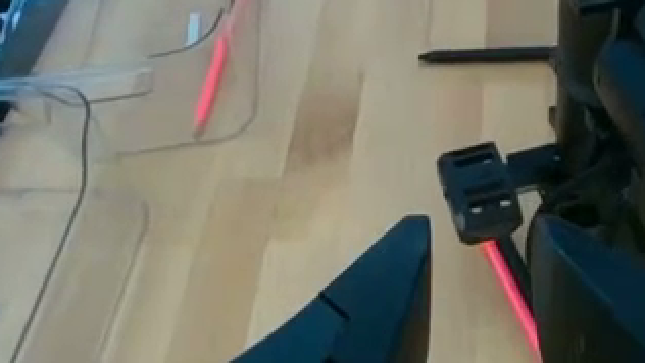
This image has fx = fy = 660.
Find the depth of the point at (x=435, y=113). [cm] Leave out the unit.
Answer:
48.7
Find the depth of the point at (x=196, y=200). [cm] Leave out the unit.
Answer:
49.1
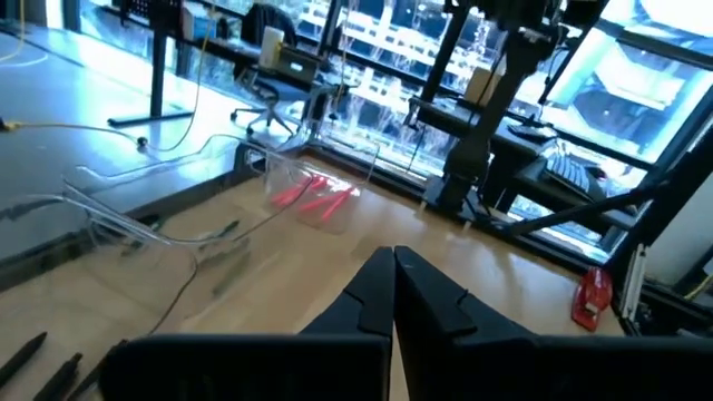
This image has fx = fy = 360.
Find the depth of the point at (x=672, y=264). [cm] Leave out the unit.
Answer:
283.8
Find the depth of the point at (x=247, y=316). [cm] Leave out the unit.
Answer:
39.8
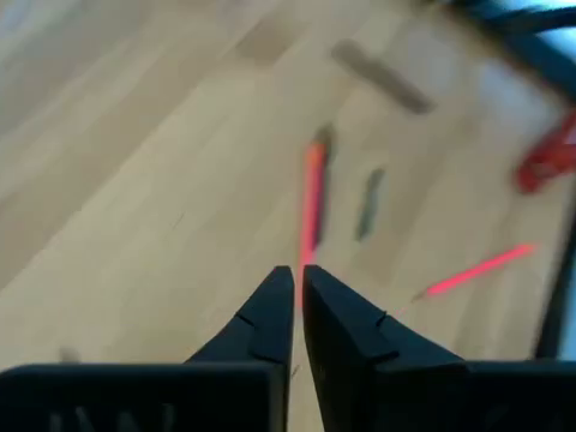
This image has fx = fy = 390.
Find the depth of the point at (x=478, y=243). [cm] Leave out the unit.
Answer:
47.3
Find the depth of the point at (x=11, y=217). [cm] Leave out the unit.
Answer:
30.6
